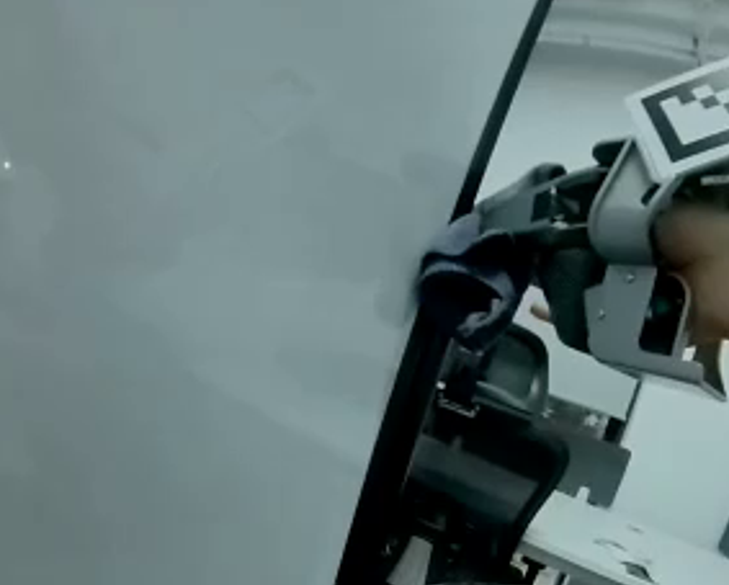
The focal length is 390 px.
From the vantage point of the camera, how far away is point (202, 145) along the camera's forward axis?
0.143 m

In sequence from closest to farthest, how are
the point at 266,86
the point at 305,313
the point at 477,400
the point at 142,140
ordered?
the point at 142,140
the point at 266,86
the point at 305,313
the point at 477,400

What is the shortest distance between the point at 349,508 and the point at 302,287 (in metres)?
0.163

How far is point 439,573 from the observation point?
733 mm

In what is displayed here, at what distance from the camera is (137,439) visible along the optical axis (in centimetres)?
13.7

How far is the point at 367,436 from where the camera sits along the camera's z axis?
0.254 metres

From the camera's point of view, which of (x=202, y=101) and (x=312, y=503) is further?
(x=312, y=503)

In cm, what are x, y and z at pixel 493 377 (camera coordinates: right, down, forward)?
(27.2, 17.6, 78.3)

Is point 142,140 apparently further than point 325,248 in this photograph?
No

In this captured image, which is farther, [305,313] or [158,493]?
[305,313]

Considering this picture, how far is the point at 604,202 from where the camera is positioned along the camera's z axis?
0.164m

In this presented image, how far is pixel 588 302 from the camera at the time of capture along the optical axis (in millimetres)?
182

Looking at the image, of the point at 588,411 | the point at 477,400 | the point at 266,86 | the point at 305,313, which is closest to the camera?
the point at 266,86

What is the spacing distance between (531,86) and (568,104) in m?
0.244

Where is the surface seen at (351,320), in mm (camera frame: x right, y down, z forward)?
(-8, 16, 227)

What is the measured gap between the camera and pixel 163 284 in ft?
0.462

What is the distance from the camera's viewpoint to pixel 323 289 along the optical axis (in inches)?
8.08

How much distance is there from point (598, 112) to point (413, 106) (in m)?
1.975

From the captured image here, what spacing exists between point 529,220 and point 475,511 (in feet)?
2.668

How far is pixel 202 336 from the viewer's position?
0.155m

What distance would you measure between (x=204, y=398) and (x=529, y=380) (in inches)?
29.07

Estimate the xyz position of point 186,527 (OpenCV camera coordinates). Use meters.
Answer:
(-0.086, 0.099, 0.154)

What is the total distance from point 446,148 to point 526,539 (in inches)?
34.55
